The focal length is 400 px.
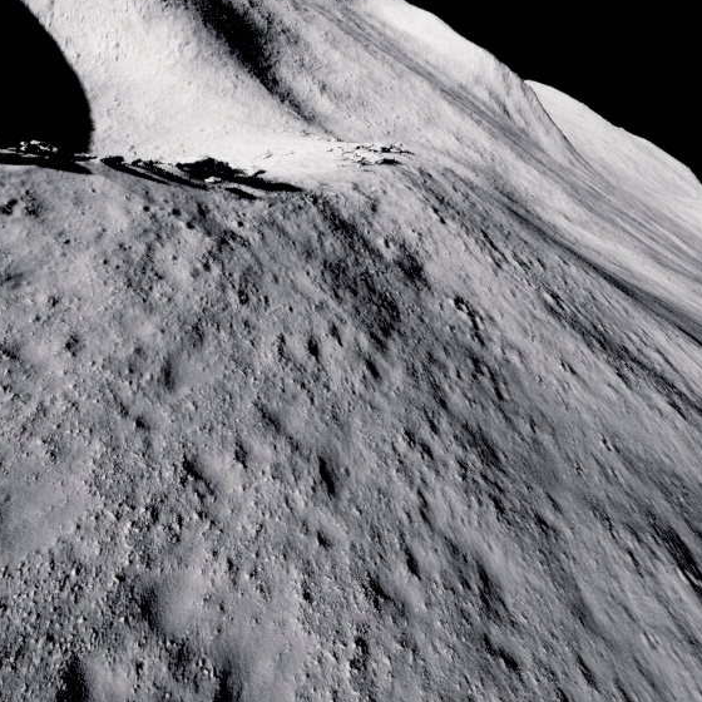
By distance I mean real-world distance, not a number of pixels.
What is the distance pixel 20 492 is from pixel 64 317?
3.89m

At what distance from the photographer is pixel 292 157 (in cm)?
4163

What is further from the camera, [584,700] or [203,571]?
[584,700]

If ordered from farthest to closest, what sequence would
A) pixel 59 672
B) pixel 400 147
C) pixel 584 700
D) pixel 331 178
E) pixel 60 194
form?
pixel 400 147, pixel 331 178, pixel 60 194, pixel 584 700, pixel 59 672

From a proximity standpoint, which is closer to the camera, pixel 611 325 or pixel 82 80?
pixel 611 325

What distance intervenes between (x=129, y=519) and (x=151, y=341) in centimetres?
402

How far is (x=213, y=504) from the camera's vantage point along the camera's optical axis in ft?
23.9

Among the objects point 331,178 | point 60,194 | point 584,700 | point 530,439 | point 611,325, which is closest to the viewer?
point 584,700

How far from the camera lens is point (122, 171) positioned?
552 inches

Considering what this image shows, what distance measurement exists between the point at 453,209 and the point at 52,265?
26.9 meters

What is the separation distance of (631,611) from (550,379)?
903 centimetres

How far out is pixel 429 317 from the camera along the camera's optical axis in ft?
53.5

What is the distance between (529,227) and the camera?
4000 centimetres

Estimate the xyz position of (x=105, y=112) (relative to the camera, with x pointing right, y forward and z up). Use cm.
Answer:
(-3553, 5489, 3466)

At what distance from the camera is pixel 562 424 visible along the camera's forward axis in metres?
15.5

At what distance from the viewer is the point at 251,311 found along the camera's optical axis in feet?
37.4

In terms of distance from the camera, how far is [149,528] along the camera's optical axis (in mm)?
6530

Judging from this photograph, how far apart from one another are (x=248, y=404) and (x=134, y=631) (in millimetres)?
4503

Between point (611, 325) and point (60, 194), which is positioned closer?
point (60, 194)

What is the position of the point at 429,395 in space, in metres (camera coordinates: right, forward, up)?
(2.42, 12.75, -1.35)

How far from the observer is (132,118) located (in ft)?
183

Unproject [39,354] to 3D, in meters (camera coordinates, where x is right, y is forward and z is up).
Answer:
(-6.08, 7.56, -0.05)

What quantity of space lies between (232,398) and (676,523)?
604 inches
